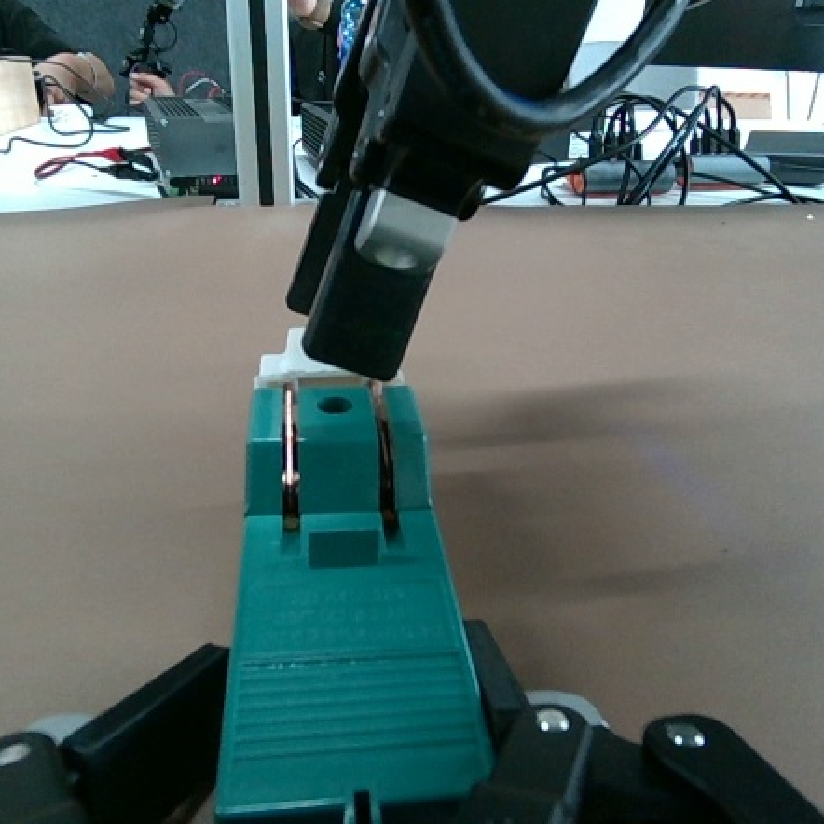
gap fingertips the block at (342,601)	4 centimeters
